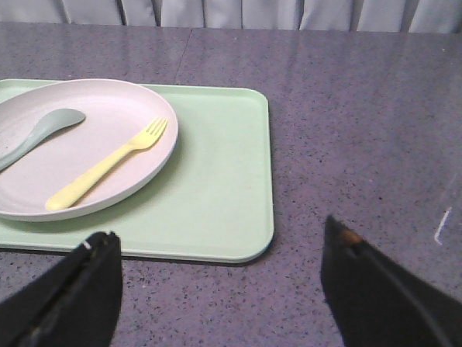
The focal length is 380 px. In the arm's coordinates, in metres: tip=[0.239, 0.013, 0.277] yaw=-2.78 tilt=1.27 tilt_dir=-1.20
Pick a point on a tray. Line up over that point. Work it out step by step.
Tray: pixel (204, 210)
Going straight down, the gripper lands: below the image
Gap right in the image: about -0.018 m
Gap up in the image: about 0.173 m
Image right, in the arm's axes = (cos(yaw), sin(yaw)) = (cos(-2.78), sin(-2.78)) = (-0.935, -0.354)
Image up, in the arm's axes = (-sin(yaw), cos(yaw)) = (0.354, -0.935)
Move = gap right * image right + gap up * image up = -0.018 * (-0.935, -0.354) + 0.173 * (0.354, -0.935) = (0.078, -0.155) m
Goal = tip + move = (0.239, 0.013) + (0.078, -0.155) = (0.317, -0.142) m
Distance to move = sqrt(0.078^2 + (-0.155)^2) = 0.174 m
Lined up before moving (within 0.02 m)? 0.174 >= 0.02, so no
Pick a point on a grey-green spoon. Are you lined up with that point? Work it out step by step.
Grey-green spoon: pixel (57, 119)
Going straight down, the gripper lands: below the image
Gap right in the image: about -0.187 m
Gap up in the image: about 0.299 m
Image right, in the arm's axes = (cos(yaw), sin(yaw)) = (cos(-2.78), sin(-2.78)) = (-0.935, -0.354)
Image up, in the arm's axes = (-sin(yaw), cos(yaw)) = (0.354, -0.935)
Move = gap right * image right + gap up * image up = -0.187 * (-0.935, -0.354) + 0.299 * (0.354, -0.935) = (0.281, -0.213) m
Goal = tip + move = (0.239, 0.013) + (0.281, -0.213) = (0.520, -0.200) m
Distance to move = sqrt(0.281^2 + (-0.213)^2) = 0.353 m
Lined up (within 0.02 m)? 0.353 >= 0.02, so no
